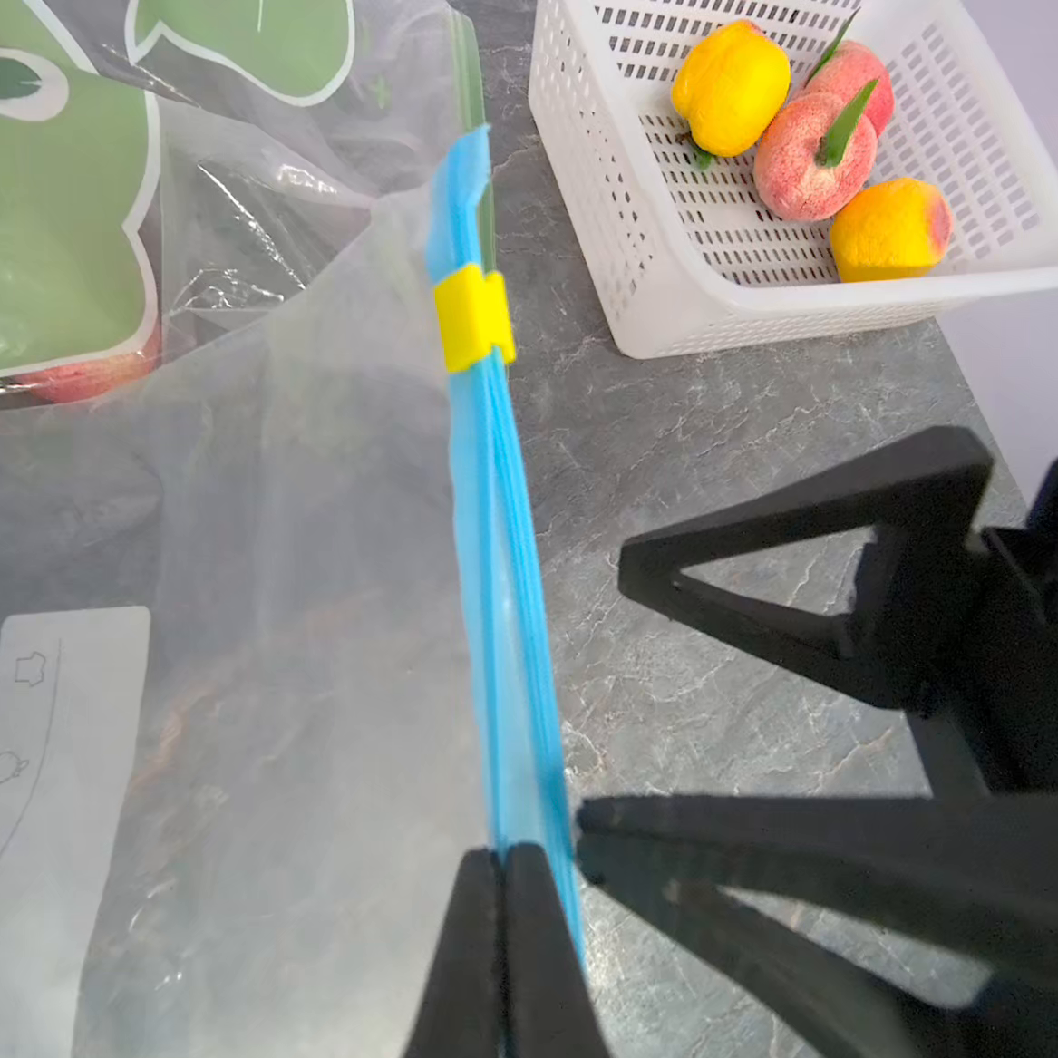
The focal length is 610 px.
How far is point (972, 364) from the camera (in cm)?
50.8
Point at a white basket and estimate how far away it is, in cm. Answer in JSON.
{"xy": [711, 277], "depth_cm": 27.2}
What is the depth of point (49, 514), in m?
0.251
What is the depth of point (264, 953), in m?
0.234
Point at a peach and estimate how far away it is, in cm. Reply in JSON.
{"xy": [808, 190], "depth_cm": 41.7}
